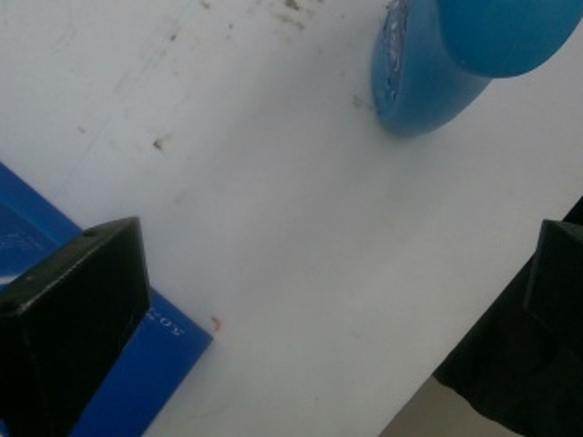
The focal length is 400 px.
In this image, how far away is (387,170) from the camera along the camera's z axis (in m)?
0.275

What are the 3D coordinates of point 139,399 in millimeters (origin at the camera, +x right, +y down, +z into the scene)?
(-79, 94, 205)

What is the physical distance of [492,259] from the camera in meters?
0.274

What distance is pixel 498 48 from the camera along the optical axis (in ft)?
0.411

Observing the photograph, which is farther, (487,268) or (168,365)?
(487,268)

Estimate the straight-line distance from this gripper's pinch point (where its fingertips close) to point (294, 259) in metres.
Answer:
0.171

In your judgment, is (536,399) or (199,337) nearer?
(199,337)

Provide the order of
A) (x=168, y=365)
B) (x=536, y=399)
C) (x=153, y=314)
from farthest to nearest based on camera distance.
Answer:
(x=536, y=399)
(x=153, y=314)
(x=168, y=365)

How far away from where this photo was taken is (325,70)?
273 millimetres

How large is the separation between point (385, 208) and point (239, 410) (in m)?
0.183

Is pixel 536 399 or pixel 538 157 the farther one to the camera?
pixel 536 399

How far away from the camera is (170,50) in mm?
279

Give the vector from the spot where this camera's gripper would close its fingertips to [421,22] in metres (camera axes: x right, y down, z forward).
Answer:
(0.037, -0.081, 0.033)

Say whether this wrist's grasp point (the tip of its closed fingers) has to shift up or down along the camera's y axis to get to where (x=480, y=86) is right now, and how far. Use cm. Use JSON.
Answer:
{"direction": "up", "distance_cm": 6.2}

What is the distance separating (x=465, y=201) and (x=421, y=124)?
8.1cm

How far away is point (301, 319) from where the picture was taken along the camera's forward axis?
0.935 ft

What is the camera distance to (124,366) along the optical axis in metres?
0.212

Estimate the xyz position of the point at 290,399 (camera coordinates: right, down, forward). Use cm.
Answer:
(-0.1, 13.3, 28.9)

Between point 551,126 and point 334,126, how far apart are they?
148mm

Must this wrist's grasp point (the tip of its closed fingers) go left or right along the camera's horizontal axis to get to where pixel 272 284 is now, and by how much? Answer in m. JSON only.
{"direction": "left", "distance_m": 0.025}

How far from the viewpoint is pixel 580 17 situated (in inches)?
4.74

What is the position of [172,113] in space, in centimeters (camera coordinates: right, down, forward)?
(-8.5, -7.5, 28.2)

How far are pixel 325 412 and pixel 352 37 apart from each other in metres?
0.268

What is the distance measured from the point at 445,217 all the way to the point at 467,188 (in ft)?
0.082

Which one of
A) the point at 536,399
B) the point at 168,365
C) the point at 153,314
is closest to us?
the point at 168,365

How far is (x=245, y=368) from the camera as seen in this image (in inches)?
11.41

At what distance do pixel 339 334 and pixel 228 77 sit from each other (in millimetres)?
199
